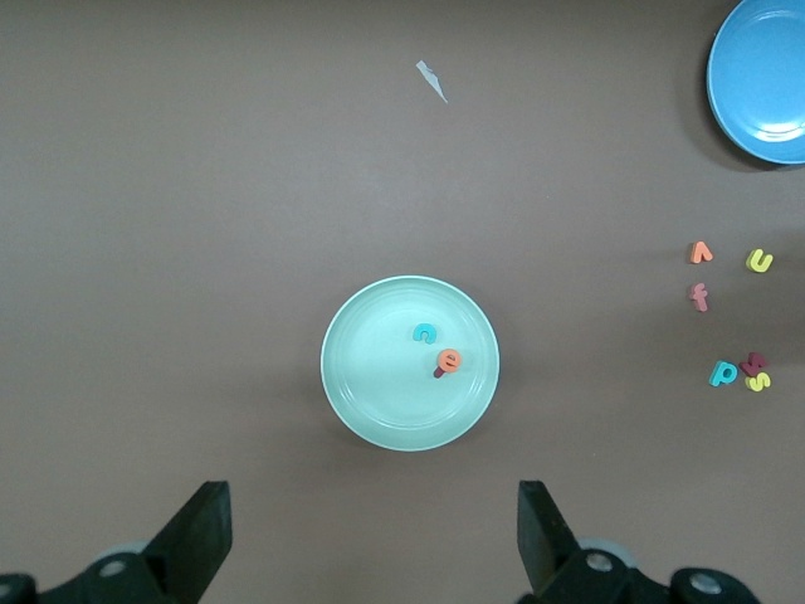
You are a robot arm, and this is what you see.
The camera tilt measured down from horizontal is 86°.
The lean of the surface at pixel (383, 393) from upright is 88°.
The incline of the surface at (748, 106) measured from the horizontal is 3°.
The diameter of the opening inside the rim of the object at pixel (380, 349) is 185 millimeters.
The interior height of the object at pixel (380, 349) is 19 millimeters.
